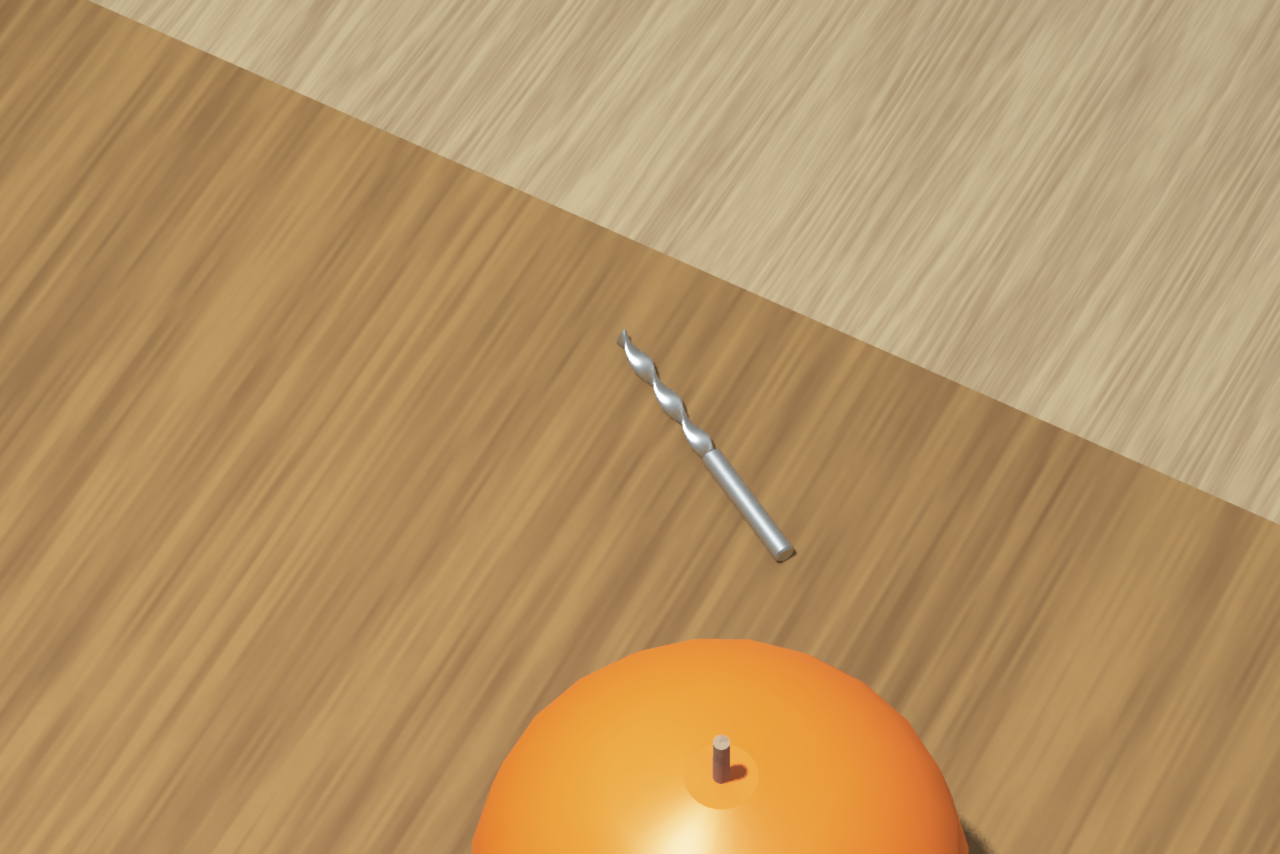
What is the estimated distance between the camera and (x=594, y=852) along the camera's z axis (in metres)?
0.643

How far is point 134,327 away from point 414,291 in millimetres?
49

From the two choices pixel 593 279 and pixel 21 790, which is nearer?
pixel 21 790

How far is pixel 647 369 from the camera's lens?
76.4cm

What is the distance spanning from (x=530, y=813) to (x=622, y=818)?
17 mm

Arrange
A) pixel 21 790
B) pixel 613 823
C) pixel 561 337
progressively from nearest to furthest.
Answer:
pixel 613 823, pixel 21 790, pixel 561 337

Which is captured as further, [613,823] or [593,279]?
[593,279]

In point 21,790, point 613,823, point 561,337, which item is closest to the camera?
point 613,823

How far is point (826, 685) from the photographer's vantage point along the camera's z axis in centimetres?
66.0

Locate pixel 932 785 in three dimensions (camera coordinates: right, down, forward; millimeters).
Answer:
(44, 54, 661)

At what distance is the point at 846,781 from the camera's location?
0.647m

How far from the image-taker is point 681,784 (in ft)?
2.111

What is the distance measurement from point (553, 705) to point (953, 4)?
0.653ft

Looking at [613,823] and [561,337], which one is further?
[561,337]

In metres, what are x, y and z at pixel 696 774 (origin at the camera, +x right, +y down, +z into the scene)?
(0.008, 0.051, 0.644)

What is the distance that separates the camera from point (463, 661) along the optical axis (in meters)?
0.736

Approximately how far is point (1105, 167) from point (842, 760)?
0.589 ft

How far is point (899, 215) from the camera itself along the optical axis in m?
0.786

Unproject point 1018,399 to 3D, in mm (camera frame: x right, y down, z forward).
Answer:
(65, -5, 764)

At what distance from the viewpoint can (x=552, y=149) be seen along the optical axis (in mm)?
795

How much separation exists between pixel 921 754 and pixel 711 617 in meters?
0.084

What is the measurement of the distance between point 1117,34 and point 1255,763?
15.3cm

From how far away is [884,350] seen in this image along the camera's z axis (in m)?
0.770
